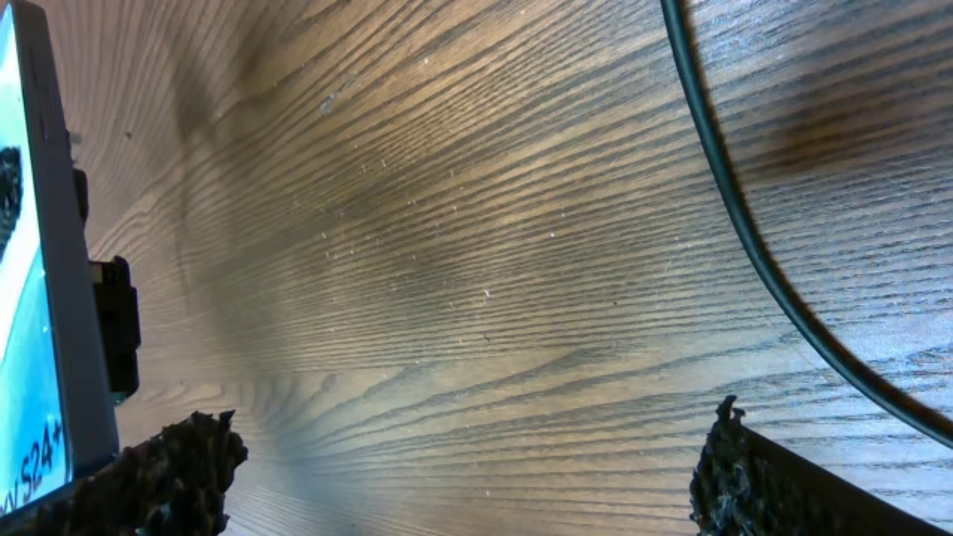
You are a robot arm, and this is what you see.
gripper to the phone: go left or go right?
=> left
How far is the phone from where the picture was taken? (in mm) A rough figure will do. Just the number.
=> 89
Seen from my wrist camera, is the phone above or below my line, and how far? (in mm) A rough figure will do.
=> up: 8
